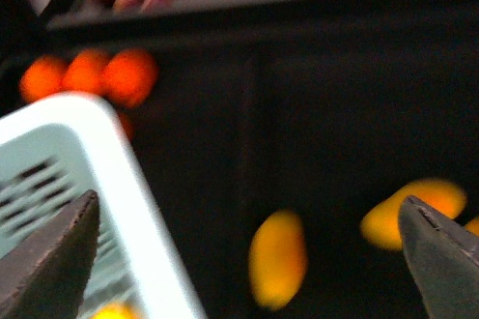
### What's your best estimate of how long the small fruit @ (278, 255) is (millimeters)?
122 mm.

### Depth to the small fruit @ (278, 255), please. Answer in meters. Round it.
0.49 m.

